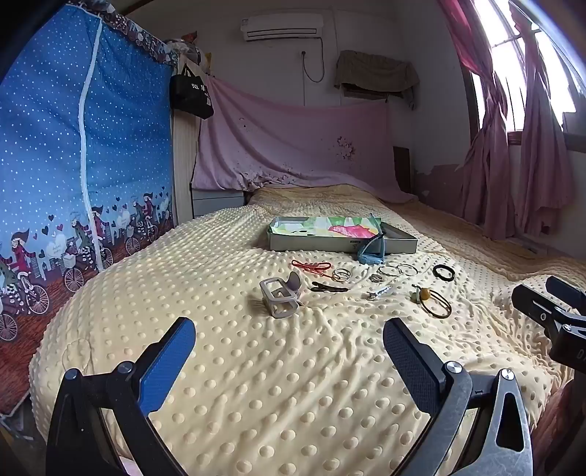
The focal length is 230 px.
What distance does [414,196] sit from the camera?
1604 mm

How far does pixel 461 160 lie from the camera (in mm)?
1093

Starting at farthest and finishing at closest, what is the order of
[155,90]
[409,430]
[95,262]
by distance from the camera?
[155,90]
[95,262]
[409,430]

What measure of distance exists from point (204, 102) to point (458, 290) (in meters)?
1.68

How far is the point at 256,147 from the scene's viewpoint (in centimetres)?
167.6

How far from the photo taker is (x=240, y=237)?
0.56m

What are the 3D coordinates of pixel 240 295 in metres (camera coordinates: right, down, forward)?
(-0.070, 0.057, 0.311)

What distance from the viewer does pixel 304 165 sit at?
171.9 cm

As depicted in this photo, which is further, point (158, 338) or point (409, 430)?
point (158, 338)

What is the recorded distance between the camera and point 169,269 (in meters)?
0.36

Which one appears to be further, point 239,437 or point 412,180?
point 412,180

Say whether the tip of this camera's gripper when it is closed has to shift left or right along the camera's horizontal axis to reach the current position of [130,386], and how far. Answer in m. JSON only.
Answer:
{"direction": "left", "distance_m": 0.053}

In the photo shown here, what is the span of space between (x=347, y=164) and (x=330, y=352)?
1891 mm

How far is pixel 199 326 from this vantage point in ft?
0.80

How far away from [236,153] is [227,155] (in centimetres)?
7.9

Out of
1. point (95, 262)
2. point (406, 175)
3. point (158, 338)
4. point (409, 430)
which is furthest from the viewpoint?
point (406, 175)

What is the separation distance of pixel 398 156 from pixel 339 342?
209.2cm

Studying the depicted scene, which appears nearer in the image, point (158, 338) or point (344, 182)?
point (158, 338)

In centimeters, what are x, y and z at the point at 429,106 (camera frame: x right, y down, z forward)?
(118.4, -126.3, 131.9)

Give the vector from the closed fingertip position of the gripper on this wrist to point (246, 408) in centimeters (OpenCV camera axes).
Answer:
(-3.6, 9.3, 2.5)

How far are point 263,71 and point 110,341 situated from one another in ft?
7.69

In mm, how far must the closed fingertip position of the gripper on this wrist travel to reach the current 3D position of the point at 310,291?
214

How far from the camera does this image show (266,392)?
17.2cm

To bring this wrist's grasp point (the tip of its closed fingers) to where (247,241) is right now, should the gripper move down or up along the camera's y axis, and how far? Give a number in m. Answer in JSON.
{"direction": "up", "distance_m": 0.067}

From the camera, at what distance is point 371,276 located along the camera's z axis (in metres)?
0.38

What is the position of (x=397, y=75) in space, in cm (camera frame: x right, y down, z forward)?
(99.8, -166.5, 141.1)

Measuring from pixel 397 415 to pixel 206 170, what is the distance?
178.1 cm
